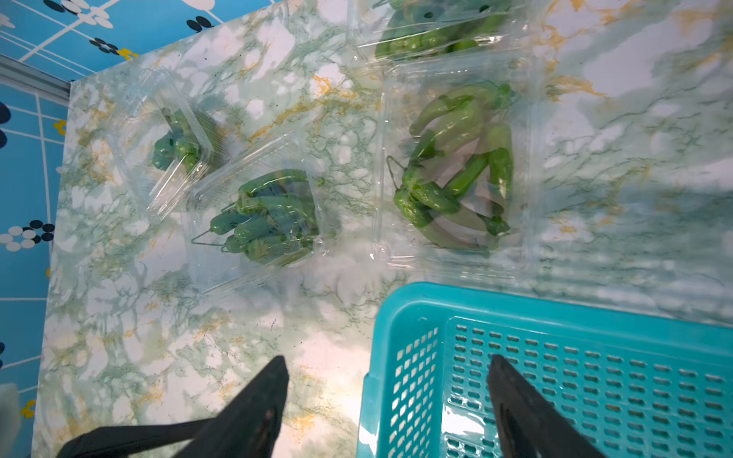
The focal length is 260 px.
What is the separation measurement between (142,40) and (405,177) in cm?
56.9

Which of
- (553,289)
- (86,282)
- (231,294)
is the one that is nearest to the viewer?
(553,289)

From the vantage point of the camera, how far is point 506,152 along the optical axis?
220mm

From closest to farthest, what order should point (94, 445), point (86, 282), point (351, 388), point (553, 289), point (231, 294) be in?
point (94, 445) < point (553, 289) < point (351, 388) < point (231, 294) < point (86, 282)

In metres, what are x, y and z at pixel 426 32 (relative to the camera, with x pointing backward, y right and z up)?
(-0.257, 0.046, 0.179)

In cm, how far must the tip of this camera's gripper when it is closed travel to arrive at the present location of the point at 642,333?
13.2

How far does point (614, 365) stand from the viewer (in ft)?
0.670

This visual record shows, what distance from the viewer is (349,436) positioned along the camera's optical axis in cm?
27.1

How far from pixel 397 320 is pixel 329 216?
168 millimetres

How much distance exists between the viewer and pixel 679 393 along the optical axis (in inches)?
7.47

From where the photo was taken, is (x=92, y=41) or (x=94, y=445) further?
(x=92, y=41)

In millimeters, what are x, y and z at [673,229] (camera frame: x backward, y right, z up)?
(-205, 235, -4)

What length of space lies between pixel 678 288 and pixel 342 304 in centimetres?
29.1

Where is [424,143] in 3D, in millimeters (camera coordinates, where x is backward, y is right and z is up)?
(-233, 41, 68)

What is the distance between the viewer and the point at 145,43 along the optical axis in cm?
46.6

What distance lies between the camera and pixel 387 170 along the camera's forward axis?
28.5 centimetres

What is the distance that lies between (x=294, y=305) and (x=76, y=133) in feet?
1.867

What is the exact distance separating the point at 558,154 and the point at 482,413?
0.752 feet

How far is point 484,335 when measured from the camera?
23.6 centimetres

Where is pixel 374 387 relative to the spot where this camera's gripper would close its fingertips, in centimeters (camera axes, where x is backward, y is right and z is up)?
(-7.0, -0.4, -4.8)

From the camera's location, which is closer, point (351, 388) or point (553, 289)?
point (553, 289)

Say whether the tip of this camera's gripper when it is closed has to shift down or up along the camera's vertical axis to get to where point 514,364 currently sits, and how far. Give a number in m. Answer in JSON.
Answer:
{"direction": "down", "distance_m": 0.064}

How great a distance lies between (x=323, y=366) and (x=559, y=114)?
0.339 meters

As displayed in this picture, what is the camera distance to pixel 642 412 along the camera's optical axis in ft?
0.649

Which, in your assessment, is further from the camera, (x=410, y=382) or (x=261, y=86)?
(x=261, y=86)

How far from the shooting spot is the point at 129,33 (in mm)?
449

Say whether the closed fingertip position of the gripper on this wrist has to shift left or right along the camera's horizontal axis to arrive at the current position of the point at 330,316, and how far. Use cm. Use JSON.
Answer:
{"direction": "left", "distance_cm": 5.6}
